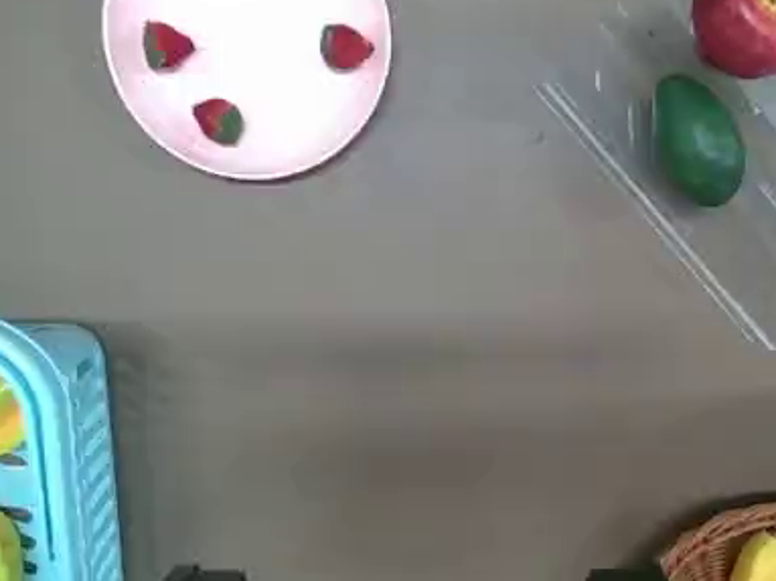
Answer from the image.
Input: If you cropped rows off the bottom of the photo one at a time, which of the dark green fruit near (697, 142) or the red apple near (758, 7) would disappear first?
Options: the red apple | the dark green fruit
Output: the dark green fruit
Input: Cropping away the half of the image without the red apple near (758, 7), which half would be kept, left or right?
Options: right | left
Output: right
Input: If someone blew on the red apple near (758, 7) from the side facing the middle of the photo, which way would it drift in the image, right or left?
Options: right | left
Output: right
